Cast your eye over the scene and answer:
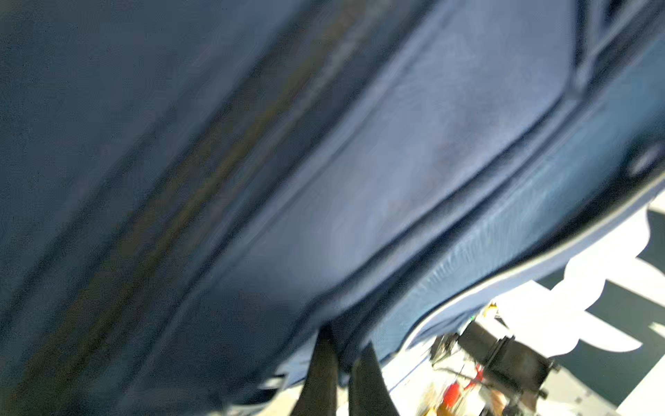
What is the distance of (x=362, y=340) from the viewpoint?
2.94 inches

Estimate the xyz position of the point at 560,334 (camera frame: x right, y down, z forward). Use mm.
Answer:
(579, 324, 604)

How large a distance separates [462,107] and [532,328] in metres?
0.873

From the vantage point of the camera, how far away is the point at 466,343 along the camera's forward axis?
0.449m

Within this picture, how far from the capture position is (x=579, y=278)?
57.5 cm

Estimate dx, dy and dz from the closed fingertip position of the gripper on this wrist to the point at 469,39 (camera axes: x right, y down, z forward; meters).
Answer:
(0.025, -0.079, -0.051)

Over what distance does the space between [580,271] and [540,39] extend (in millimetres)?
794

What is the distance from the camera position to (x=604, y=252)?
541mm

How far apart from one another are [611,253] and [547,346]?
0.277m

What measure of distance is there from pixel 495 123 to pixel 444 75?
0.63 inches

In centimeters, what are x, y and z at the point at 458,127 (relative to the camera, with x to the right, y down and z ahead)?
(2.5, -1.4, 4.8)

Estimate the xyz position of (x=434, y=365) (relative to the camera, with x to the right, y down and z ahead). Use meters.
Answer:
(0.199, 0.316, 0.479)

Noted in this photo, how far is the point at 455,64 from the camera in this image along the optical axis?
1.72 inches

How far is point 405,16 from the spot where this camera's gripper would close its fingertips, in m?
0.098

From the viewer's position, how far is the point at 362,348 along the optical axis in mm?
72

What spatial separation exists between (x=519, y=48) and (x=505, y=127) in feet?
0.046

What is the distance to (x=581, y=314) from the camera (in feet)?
1.878

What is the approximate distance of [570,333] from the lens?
58.8cm

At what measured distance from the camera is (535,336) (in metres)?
0.645
